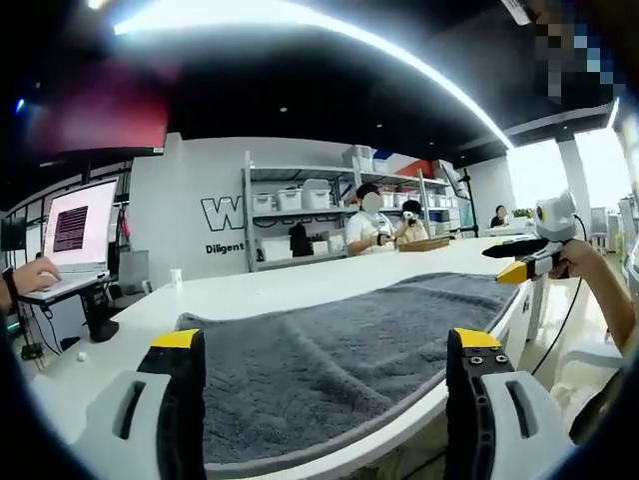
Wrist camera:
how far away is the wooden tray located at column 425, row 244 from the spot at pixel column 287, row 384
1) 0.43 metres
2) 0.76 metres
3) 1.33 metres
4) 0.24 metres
3) 1.33 metres
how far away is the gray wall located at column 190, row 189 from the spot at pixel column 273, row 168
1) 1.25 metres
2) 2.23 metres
1) 1.25 metres
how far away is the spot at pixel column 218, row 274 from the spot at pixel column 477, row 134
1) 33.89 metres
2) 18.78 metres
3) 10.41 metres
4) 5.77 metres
4) 5.77 metres
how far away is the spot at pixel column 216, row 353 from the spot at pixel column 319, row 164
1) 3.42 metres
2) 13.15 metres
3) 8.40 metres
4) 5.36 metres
1) 3.42 metres
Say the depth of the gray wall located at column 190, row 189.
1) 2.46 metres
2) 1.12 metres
1) 2.46 metres
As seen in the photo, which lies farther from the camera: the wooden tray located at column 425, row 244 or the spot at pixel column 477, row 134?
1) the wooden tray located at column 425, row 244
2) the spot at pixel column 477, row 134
2) the spot at pixel column 477, row 134
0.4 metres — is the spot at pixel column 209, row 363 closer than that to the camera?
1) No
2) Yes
2) Yes
